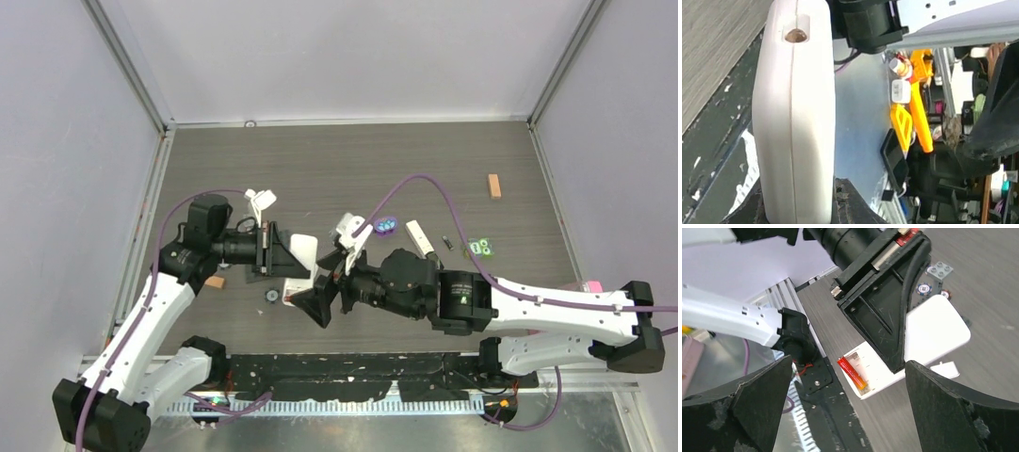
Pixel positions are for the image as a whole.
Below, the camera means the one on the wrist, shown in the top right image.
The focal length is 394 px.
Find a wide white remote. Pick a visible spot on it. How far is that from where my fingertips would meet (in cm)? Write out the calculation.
Where the fingertips would meet: at (806, 178), depth ~ 14.9 cm
Wide white remote: at (793, 111), depth ~ 7.4 cm
Forward = object depth - fingertip depth = 7.4 - 14.9 = -7.5 cm
Right of the fingertips ~ -0.1 cm
Down from the fingertips ~ -2.2 cm
Straight-line distance = sqrt(forward**2 + right**2 + down**2) = sqrt((-7.5)**2 + (-0.1)**2 + (-2.2)**2) = 7.8 cm
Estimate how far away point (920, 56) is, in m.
1.061
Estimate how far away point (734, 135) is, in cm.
45.6
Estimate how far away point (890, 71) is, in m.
0.929
